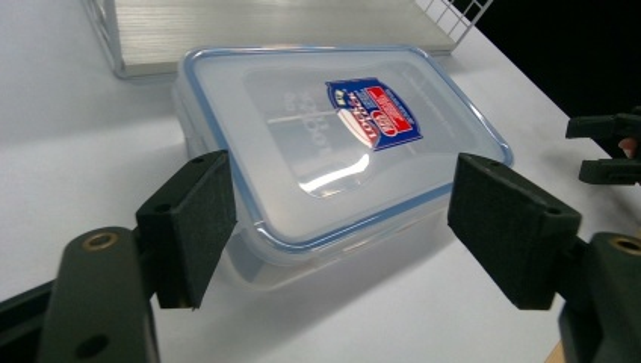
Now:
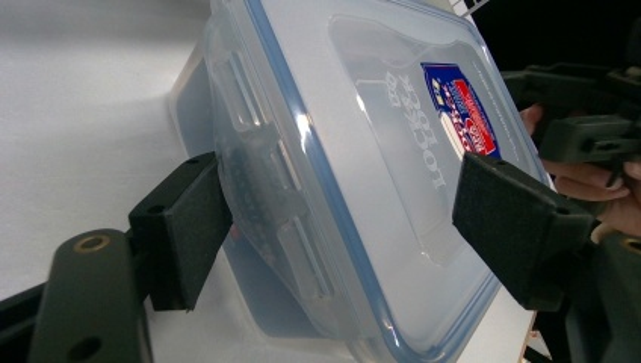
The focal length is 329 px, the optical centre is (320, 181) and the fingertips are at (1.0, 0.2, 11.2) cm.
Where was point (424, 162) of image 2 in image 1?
[312, 139]
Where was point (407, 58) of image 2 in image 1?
[312, 82]
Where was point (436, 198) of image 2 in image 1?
[319, 158]
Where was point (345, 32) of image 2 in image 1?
[256, 77]
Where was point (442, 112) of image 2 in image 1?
[341, 109]
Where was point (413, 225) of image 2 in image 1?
[292, 171]
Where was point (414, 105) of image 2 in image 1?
[310, 107]
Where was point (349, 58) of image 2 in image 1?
[255, 88]
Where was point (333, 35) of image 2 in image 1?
[244, 79]
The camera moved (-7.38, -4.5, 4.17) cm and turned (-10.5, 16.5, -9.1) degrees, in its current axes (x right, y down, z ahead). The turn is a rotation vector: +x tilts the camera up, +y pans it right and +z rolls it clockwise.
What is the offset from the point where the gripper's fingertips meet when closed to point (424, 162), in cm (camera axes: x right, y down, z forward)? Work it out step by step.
Same point in image 1: (312, 139)
Lens distortion: small
Corrected for the turn = (312, 139) rotated by (10.5, -16.5, 9.1) degrees = (224, 63)
Shift in x = 224 − 424 = -200 px
Pixels from centre = 224 − 320 = -96 px
Depth = (focal length × move right − pixels from centre × move ahead) / shift = (329 × (-7.38) − (-96) × 4.17) / (-200) = (-2428.02 − (-400.32)) / (-200) = -2027.7 / (-200) = 10.1 cm
Right of the camera = (x − centre x) × depth / focal length = (424 − 320) × 10.1 / 329 = 3.2 cm
Down from the camera = (y − centre y) × depth / focal length = (162 − 181) × 10.1 / 329 = -0.6 cm
From the fingertips = (right, down, depth) − fingertips = (3.2, -0.6, 10.1) − (1.0, 0.2, 11.2) = (2.2, -0.8, -1.1) cm
Between the fingers? maybe
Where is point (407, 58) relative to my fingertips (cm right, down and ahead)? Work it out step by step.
Same point in image 1: (312, 82)
Lens distortion: small
Corrected for the turn = (312, 82) rotated by (10.5, -16.5, 9.1) degrees = (233, -3)
Shift in x = 233 − 407 = -174 px
Pixels from centre = 233 − 320 = -87 px
Depth = (focal length × move right − pixels from centre × move ahead) / shift = (329 × (-7.38) − (-87) × 4.17) / (-174) = (-2428.02 − (-362.79)) / (-174) = -2065.23 / (-174) = 11.9 cm
Right of the camera = (x − centre x) × depth / focal length = (407 − 320) × 11.9 / 329 = 3.1 cm
Down from the camera = (y − centre y) × depth / focal length = (58 − 181) × 11.9 / 329 = -4.4 cm
From the fingertips = (right, down, depth) − fingertips = (3.1, -4.4, 11.9) − (1.0, 0.2, 11.2) = (2.1, -4.6, 0.7) cm
Between the fingers? no
